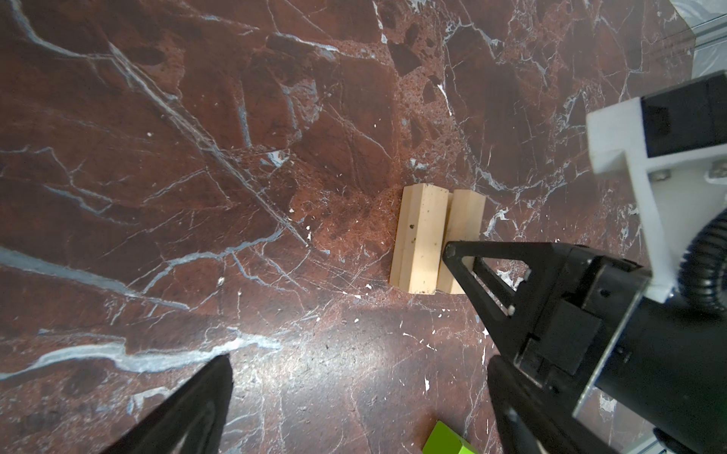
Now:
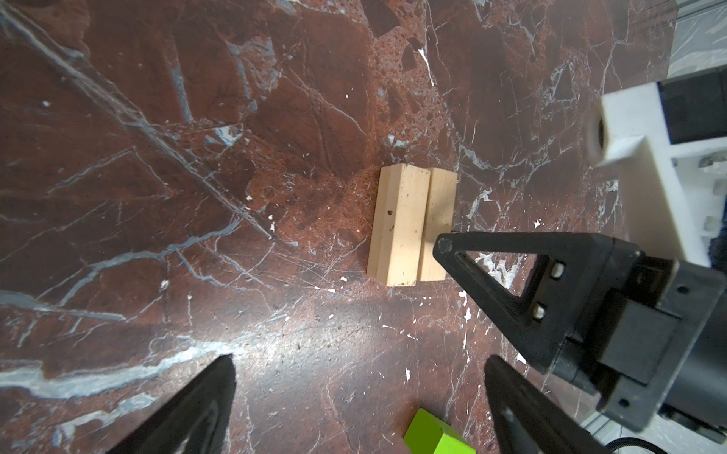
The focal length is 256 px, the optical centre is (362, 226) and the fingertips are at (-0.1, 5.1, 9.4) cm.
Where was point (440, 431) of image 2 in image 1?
[459, 444]
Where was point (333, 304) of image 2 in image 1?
[359, 309]
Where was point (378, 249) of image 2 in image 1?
[401, 260]
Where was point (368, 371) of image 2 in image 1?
[389, 377]
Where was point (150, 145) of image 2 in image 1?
[218, 165]
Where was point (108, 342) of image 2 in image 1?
[174, 327]
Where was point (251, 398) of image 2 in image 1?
[284, 391]
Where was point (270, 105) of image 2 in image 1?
[312, 133]
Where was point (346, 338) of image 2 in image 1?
[370, 342]
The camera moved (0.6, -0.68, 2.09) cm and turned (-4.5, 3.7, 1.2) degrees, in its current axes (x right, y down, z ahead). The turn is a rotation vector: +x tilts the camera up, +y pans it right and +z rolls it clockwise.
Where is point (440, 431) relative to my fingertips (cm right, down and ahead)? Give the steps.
Same point in image 1: (459, 444)
Lens distortion: small
Corrected for the turn = (459, 444) rotated by (4.5, -3.7, -1.2) degrees = (439, 406)
Parallax in y = 406 - 431 = -25 px
Pixels from centre = 406 - 226 = 180 px
Depth = (focal length × move down - pixels from centre × move ahead) / parallax = (256 × (-0.68) - 180 × 2.09) / (-25) = (-174.08 - 376.2) / (-25) = -550.28 / (-25) = 22.0 cm
Right of the camera ≈ 6.7 cm
Down from the camera ≈ 16.5 cm
From the fingertips = (right, down, depth) - fingertips = (6.7, 16.5, 22.0) - (-0.1, 5.1, 9.4) = (6.8, 11.4, 12.6) cm
Between the fingers? no
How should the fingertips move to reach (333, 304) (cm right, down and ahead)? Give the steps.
Same point in image 1: (359, 309)
Lens distortion: small
Corrected for the turn = (359, 309) rotated by (4.5, -3.7, -1.2) degrees = (344, 288)
Parallax in y = 288 - 304 = -16 px
Pixels from centre = 288 - 226 = 62 px
Depth = (focal length × move down - pixels from centre × move ahead) / parallax = (256 × (-0.68) - 62 × 2.09) / (-16) = (-174.08 - 129.58) / (-16) = -303.66 / (-16) = 19.0 cm
Right of the camera ≈ -2.1 cm
Down from the camera ≈ 5.4 cm
From the fingertips = (right, down, depth) - fingertips = (-2.1, 5.4, 19.0) - (-0.1, 5.1, 9.4) = (-2.0, 0.3, 9.6) cm
Between the fingers? no
